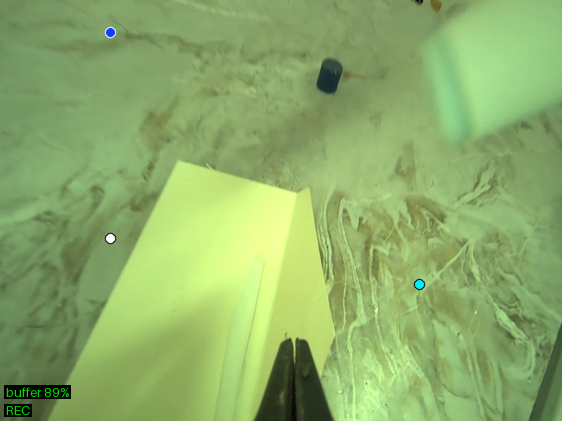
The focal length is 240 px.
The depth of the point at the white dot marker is 186 millimeters.
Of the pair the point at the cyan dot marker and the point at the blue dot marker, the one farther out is the point at the blue dot marker.
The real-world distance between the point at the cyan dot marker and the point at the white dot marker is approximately 252 millimeters.
